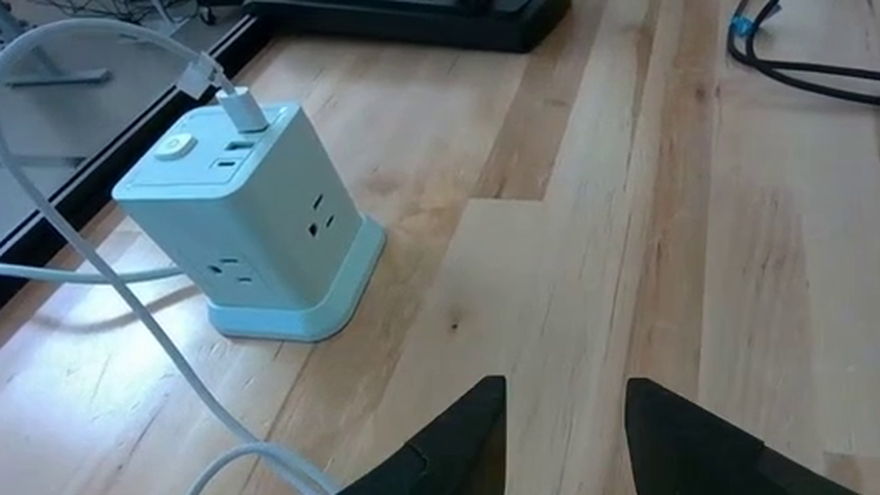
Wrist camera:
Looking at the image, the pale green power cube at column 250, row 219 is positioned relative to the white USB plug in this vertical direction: down.
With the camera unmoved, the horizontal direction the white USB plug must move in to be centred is right.
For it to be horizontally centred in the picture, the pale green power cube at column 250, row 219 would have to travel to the right.
